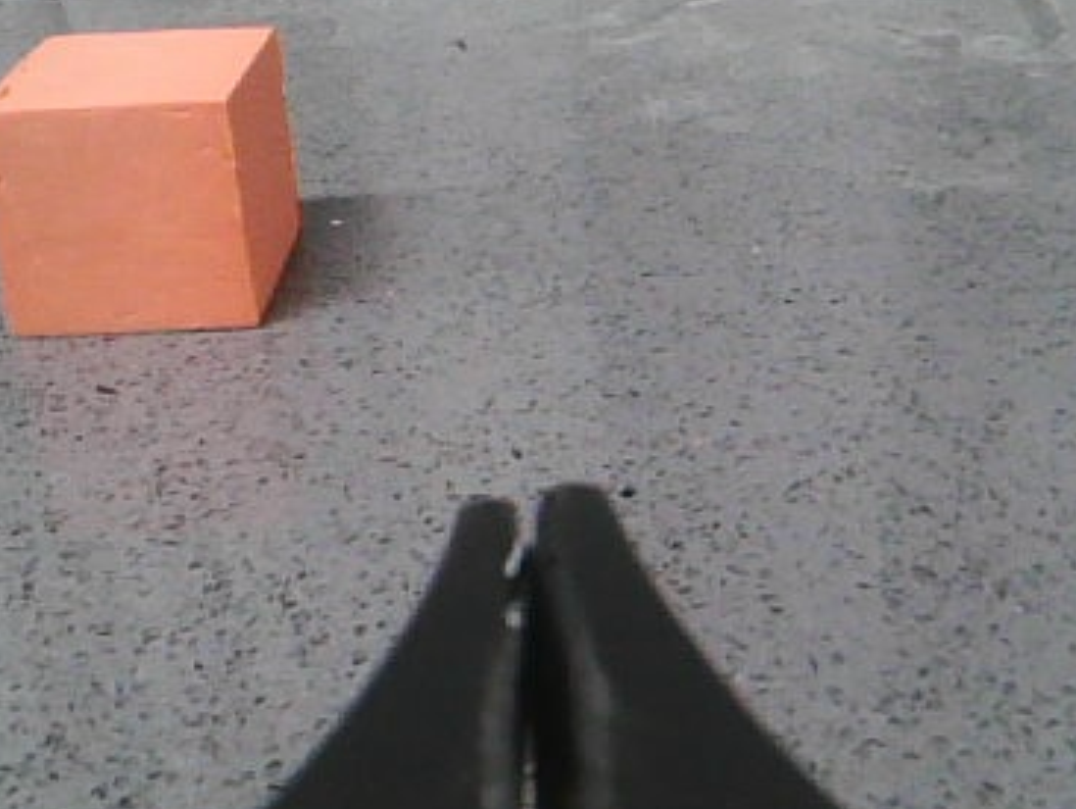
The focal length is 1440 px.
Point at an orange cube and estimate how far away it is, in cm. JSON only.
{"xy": [136, 160], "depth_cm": 33.7}
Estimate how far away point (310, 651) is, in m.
0.249
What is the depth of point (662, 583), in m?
0.260
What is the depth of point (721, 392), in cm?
31.7
